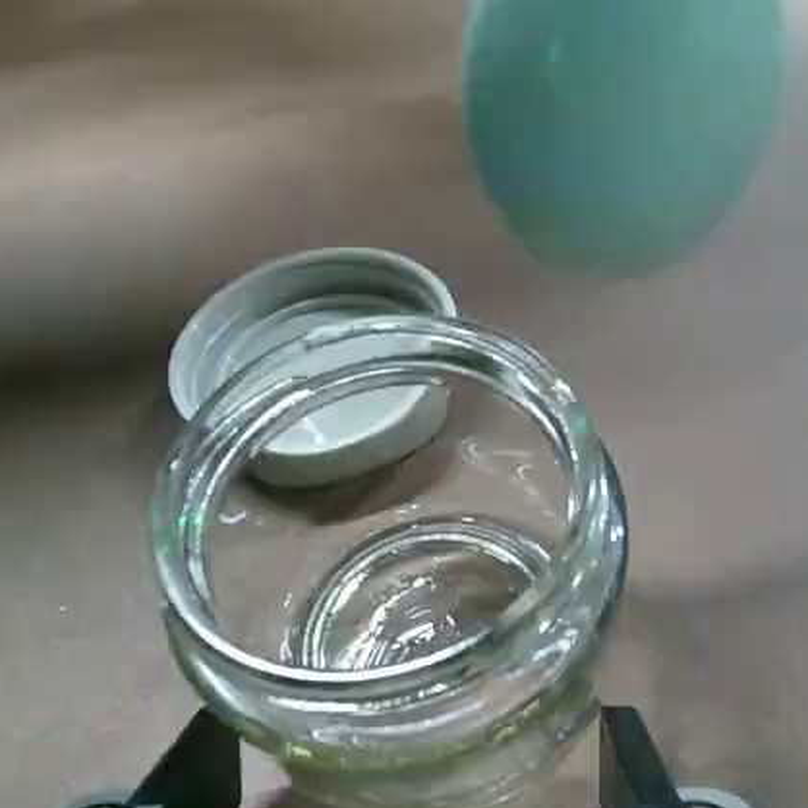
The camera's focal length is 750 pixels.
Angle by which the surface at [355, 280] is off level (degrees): 53
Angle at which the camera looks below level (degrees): 47
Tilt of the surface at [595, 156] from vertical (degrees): 90
